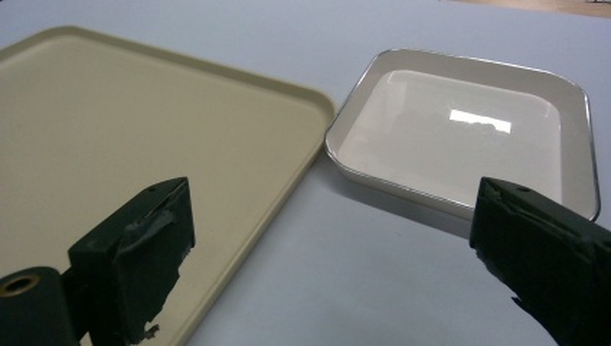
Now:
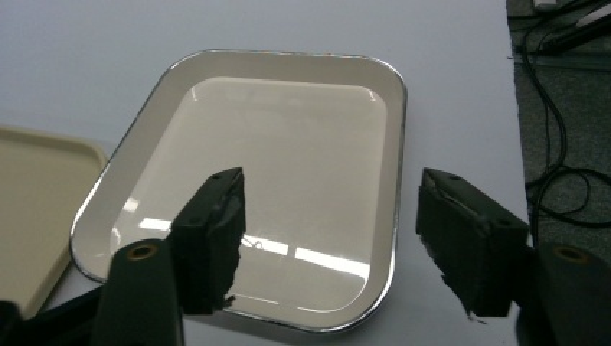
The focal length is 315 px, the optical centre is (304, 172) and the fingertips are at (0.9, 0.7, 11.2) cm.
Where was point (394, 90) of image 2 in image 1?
[575, 104]
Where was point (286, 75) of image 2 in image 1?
[470, 78]
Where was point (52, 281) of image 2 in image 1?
[300, 175]
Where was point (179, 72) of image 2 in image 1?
[382, 61]
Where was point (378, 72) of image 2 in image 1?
[561, 87]
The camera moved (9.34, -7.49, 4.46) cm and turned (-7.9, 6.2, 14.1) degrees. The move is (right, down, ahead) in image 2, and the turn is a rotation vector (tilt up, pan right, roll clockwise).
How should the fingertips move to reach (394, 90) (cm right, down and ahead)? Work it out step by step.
Same point in image 1: (575, 104)
Lens distortion: small
With the camera's turn undone = (575, 104) rotated by (7.9, -6.2, -14.1) degrees = (504, 5)
Shift in x = 504 - 394 = 110 px
Pixels from centre = 504 - 304 = 200 px
Depth = (focal length × move right - pixels from centre × move ahead) / shift = (315 × 9.34 - 200 × 4.46) / 110 = (2942.1 - 892) / 110 = 2050.1 / 110 = 18.6 cm
Right of the camera = (x - centre x) × depth / focal length = (394 - 304) × 18.6 / 315 = 5.3 cm
Down from the camera = (y - centre y) × depth / focal length = (90 - 172) × 18.6 / 315 = -4.8 cm
Offset = (right, down, depth) - fingertips = (5.3, -4.8, 18.6) - (0.9, 0.7, 11.2) = (4.4, -5.5, 7.4) cm
Would closing now pinch that exact spot? no
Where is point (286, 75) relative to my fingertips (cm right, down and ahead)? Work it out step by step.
Same point in image 1: (470, 78)
Lens distortion: small
With the camera's turn undone = (470, 78) rotated by (7.9, -6.2, -14.1) degrees = (404, -1)
Shift in x = 404 - 286 = 118 px
Pixels from centre = 404 - 304 = 100 px
Depth = (focal length × move right - pixels from centre × move ahead) / shift = (315 × 9.34 - 100 × 4.46) / 118 = (2942.1 - 446) / 118 = 2496.1 / 118 = 21.2 cm
Right of the camera = (x - centre x) × depth / focal length = (286 - 304) × 21.2 / 315 = -1.2 cm
Down from the camera = (y - centre y) × depth / focal length = (75 - 172) × 21.2 / 315 = -6.5 cm
Offset = (right, down, depth) - fingertips = (-1.2, -6.5, 21.2) - (0.9, 0.7, 11.2) = (-2.1, -7.2, 10.0) cm
Would closing now pinch that exact spot? no
